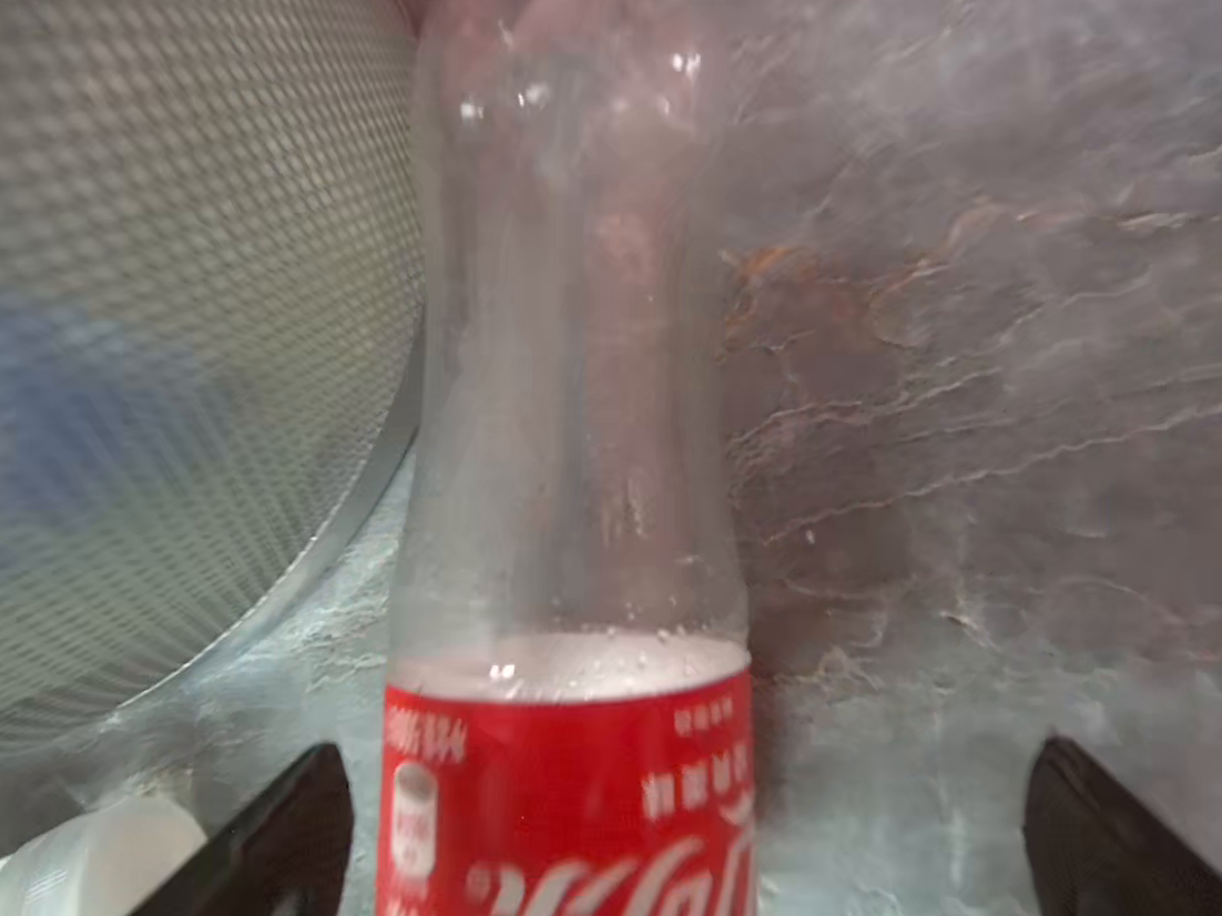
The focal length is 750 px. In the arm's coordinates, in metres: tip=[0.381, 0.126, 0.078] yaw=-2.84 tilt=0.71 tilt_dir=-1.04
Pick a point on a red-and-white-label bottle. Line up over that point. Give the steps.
Red-and-white-label bottle: pixel (569, 762)
Where the gripper would land: (686, 762)
Gap right in the picture ≈ -0.014 m
Gap up in the picture ≈ 0.001 m
Picture right, in the arm's axes = (cos(yaw), sin(yaw)) = (cos(-2.84), sin(-2.84)) = (-0.955, -0.297)
Picture up, in the arm's axes = (-sin(yaw), cos(yaw)) = (0.297, -0.955)
Move = gap right × picture right + gap up × picture up = -0.014 × (-0.955, -0.297) + 0.001 × (0.297, -0.955) = (0.014, 0.003) m
Target = tip + move = (0.381, 0.126) + (0.014, 0.003) = (0.395, 0.129) m
Distance to move = √(0.014² + 0.003²) = 0.014 m
Lined up before moving (within 0.02 m)? 0.014 < 0.02, so yes
